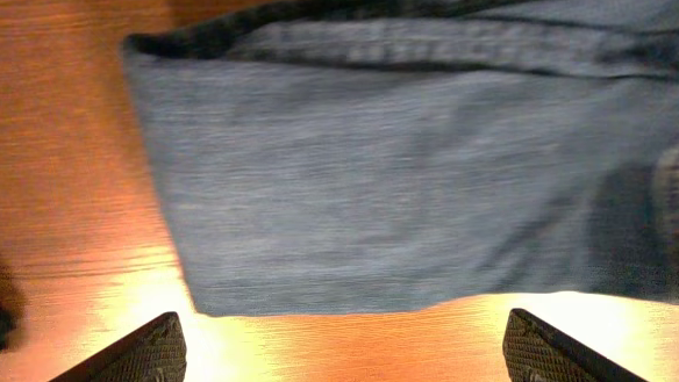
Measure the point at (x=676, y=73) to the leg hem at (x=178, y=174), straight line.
About 296 millimetres apart.
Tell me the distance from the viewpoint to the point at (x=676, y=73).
It's about 217 millimetres away.
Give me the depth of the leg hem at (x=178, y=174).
It's 215 millimetres away.
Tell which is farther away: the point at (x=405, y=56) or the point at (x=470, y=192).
The point at (x=470, y=192), by depth.
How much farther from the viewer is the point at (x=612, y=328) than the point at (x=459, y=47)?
It's 81 millimetres farther away.
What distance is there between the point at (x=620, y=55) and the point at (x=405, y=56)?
They're about 126 millimetres apart.
